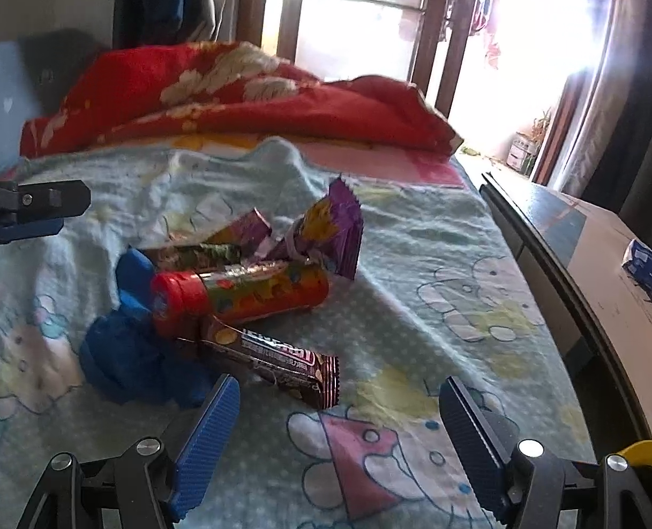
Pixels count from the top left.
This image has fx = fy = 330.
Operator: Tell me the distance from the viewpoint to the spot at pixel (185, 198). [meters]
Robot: 0.280 m.
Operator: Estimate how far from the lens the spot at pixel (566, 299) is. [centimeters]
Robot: 51.9 cm.
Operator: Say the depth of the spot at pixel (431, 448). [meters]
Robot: 0.129 m.
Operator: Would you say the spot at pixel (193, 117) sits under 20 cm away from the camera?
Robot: No.
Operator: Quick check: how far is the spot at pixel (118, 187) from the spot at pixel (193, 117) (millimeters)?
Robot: 193 mm.
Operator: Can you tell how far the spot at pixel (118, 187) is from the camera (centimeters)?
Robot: 29.8 cm.
